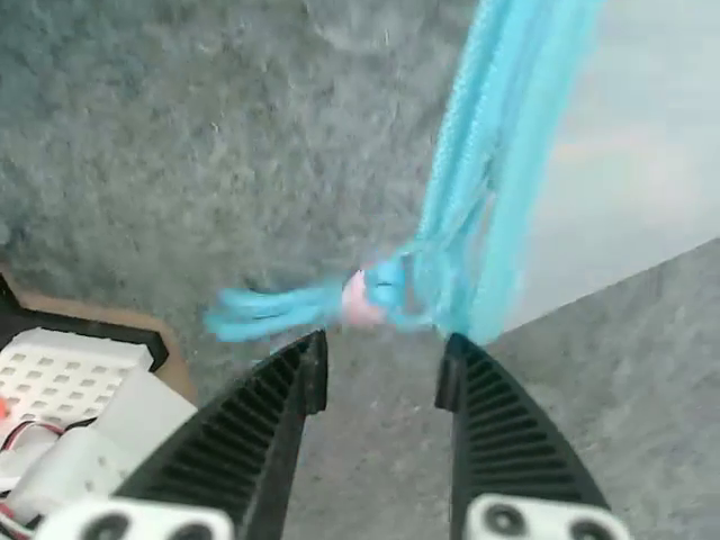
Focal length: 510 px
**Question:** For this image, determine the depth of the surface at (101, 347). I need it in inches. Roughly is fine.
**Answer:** Approximately 9 in.

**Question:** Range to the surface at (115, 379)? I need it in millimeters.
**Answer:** I'd say 221 mm.

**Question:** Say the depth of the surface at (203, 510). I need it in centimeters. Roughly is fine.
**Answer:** About 8 cm from the camera.

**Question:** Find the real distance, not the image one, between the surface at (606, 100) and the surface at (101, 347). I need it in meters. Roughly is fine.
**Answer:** It comes to 0.24 m.

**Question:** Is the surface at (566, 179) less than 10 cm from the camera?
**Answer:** Nope.

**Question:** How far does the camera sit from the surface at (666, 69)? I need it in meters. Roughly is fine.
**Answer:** I'd say 0.21 m.

